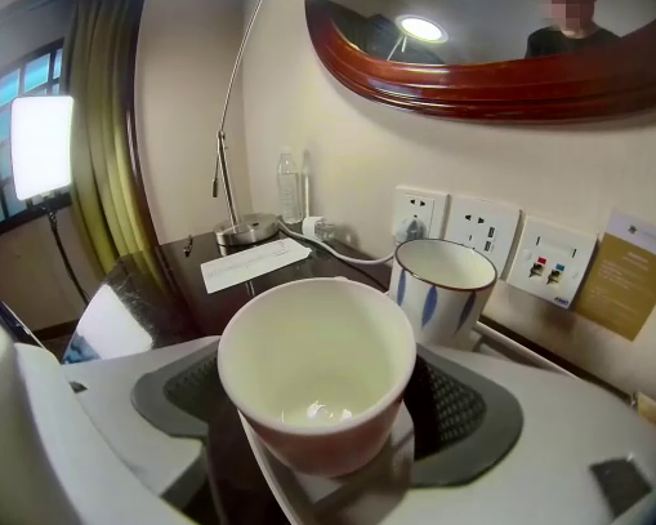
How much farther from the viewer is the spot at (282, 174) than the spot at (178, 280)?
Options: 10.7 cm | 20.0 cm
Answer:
20.0 cm
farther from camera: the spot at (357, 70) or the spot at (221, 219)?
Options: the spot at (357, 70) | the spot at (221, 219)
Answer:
the spot at (221, 219)
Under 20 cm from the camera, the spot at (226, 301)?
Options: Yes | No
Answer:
No
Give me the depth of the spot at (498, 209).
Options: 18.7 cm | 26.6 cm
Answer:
18.7 cm
